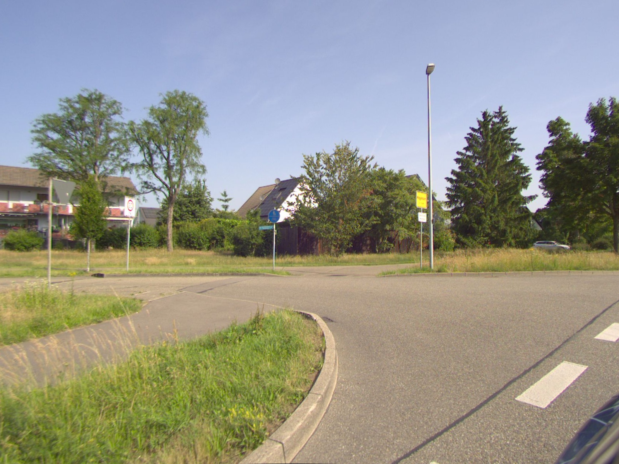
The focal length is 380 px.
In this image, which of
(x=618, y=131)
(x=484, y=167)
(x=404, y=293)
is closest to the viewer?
(x=404, y=293)

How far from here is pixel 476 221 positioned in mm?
38966

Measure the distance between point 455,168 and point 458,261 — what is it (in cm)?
2922

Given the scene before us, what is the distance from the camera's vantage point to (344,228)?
26.5 m

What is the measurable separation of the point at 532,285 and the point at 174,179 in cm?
2585

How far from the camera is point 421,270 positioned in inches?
594

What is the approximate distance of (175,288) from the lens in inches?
473

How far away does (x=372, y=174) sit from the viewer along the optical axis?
2788 centimetres

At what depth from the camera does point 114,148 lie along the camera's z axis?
3002 centimetres

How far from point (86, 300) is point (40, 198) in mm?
43655

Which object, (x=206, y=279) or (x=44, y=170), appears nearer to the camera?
(x=206, y=279)

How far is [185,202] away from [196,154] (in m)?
20.8

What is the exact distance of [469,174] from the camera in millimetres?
40824

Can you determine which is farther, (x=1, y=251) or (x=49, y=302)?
(x=1, y=251)

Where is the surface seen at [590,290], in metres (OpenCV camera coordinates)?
(7.22, 1.45, 10.21)

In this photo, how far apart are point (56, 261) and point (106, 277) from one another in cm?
955

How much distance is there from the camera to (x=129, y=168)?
29.2 m

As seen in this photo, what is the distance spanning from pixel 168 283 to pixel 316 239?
61.6ft

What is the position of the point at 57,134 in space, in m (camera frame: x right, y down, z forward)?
(-22.06, -8.23, 32.66)

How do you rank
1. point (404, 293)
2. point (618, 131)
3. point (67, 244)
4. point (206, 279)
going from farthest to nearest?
point (67, 244), point (618, 131), point (206, 279), point (404, 293)

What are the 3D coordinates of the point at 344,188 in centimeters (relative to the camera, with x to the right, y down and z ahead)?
(234, -283, 2572)

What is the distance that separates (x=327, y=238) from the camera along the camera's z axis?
26.9 meters

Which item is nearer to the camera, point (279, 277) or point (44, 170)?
point (279, 277)
